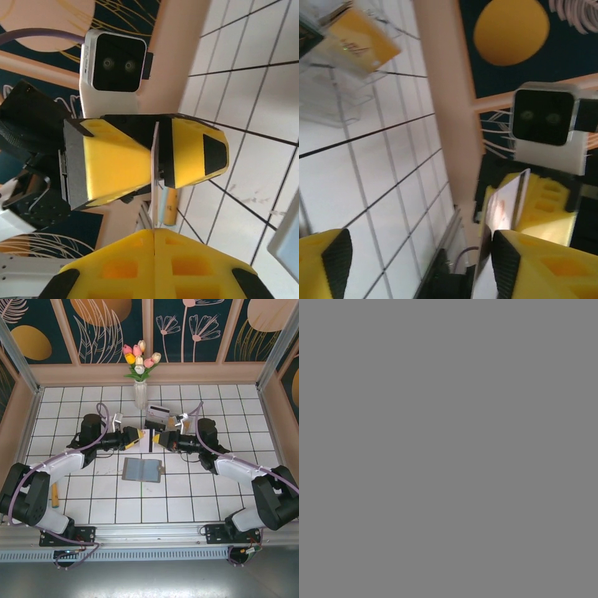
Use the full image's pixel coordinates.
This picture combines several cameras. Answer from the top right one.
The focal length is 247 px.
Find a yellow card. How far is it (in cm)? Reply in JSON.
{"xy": [360, 40], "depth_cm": 23.9}
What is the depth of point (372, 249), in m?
0.347
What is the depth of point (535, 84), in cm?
18.6
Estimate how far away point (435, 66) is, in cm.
71.7
